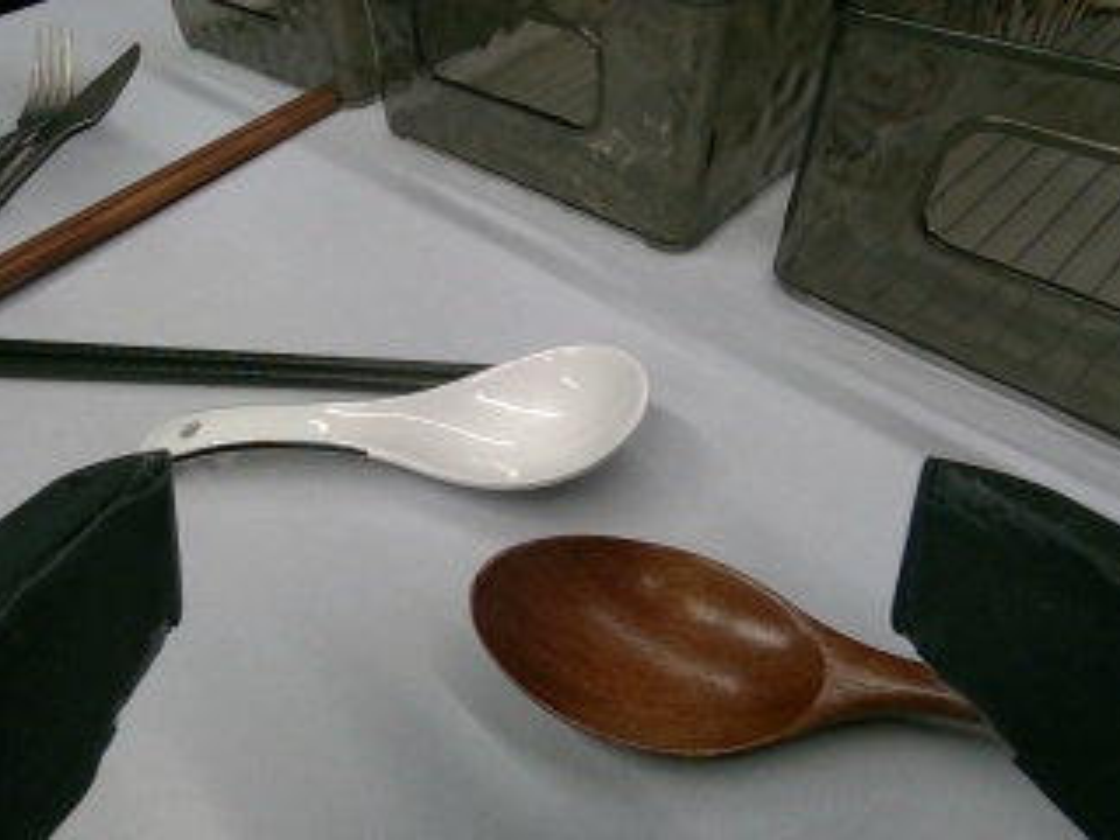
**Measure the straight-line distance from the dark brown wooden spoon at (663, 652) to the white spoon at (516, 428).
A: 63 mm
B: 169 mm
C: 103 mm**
A

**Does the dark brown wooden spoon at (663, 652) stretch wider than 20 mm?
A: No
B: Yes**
B

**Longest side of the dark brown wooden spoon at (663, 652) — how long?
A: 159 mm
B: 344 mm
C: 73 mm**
C

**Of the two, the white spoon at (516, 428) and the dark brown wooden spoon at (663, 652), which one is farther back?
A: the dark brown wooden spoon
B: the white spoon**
B

